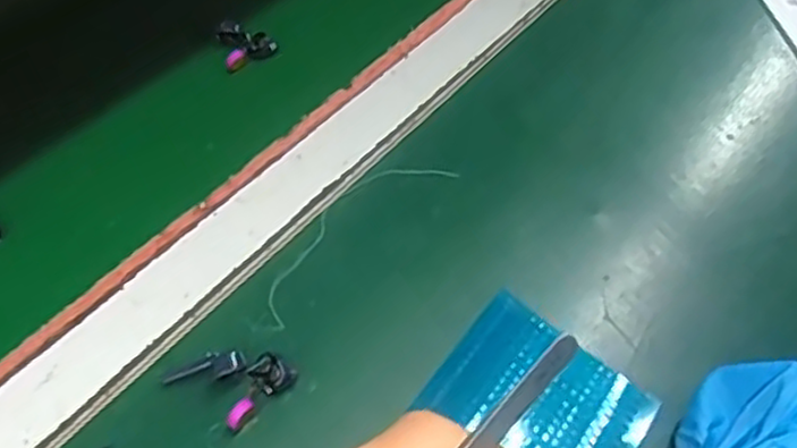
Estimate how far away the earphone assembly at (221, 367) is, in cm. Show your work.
Opposite edges: (162, 383), (296, 374)
Real size: about 5.6 cm
Apparent size = sqrt((296 - 162)^2 + (383 - 374)^2) = 134 px
Focal length: about 790 px
Depth = focal length * real size / apparent size = 790 * 5.6 / 134 = 33.0 cm
